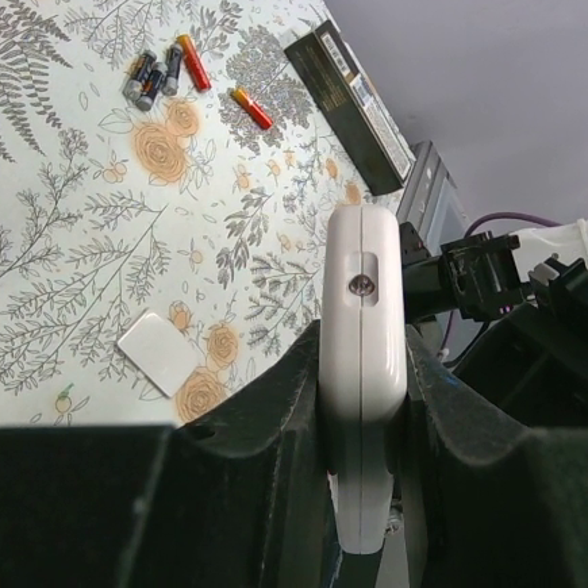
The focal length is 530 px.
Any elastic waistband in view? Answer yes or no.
No.
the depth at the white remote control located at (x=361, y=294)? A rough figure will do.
4 inches.
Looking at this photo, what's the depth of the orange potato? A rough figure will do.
Not in view.
